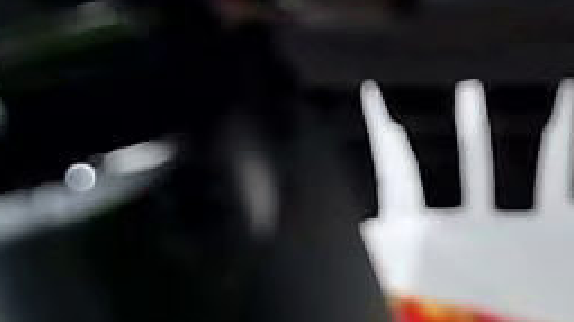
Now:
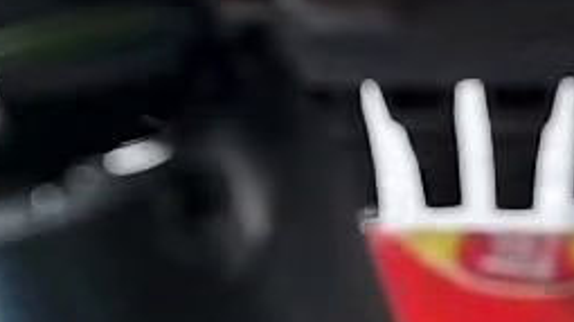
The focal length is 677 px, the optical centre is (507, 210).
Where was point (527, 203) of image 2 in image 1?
on the gripper
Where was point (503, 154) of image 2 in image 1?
on the gripper
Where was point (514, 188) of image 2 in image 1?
on the gripper
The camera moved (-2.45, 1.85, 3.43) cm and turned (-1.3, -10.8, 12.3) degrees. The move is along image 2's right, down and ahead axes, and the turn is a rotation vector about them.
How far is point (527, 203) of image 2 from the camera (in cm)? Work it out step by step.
Match in image 1: it moves with the camera, so can't triangulate
Estimated depth ≈ 15.6 cm
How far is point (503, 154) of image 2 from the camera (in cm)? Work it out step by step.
Match in image 1: it moves with the camera, so can't triangulate
Estimated depth ≈ 13.8 cm
